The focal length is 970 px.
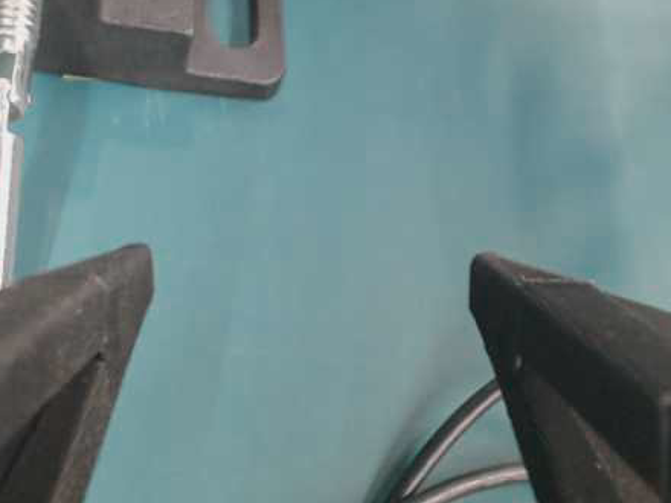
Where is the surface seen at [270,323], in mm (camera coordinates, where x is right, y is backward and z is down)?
(-18, -270, 20)

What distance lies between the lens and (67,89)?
0.928 ft

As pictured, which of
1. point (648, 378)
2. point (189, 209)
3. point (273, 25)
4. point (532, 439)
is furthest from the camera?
point (273, 25)

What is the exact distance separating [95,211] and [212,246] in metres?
0.034

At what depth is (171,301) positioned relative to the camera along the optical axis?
0.262 meters

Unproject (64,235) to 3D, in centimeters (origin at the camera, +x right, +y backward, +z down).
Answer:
(-7.3, -26.0, -0.4)

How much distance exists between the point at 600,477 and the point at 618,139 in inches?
9.50

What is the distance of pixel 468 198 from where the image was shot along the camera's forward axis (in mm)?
315

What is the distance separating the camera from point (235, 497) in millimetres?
244

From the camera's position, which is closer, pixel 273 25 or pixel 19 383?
pixel 19 383

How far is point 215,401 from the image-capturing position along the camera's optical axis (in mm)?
254

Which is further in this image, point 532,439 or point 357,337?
point 357,337

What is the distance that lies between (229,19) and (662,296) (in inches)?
6.68

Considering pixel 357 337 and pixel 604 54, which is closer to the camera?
pixel 357 337

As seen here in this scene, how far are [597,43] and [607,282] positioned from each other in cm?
10.8

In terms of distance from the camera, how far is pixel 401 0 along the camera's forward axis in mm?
350

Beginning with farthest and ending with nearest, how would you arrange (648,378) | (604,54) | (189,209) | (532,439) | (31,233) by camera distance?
(604,54)
(189,209)
(31,233)
(532,439)
(648,378)

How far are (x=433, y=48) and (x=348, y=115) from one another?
0.165 ft

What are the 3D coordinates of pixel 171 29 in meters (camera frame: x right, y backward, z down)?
(-0.047, -0.274, -0.064)

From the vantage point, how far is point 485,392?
269mm

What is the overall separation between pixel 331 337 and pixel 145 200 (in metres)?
0.066

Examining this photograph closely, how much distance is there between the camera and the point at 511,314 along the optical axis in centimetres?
14.4

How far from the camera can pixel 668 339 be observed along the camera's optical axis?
112 millimetres
